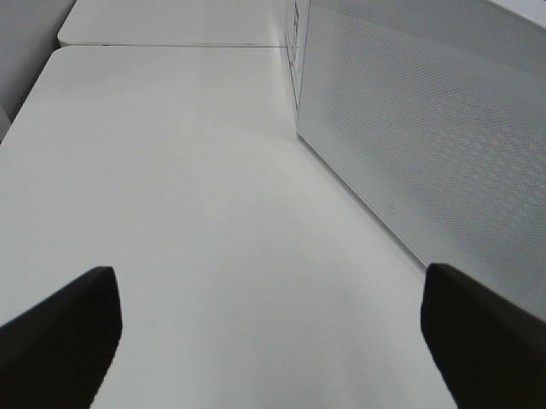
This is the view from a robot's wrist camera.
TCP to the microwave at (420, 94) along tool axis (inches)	9.4
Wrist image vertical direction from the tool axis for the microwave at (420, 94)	up
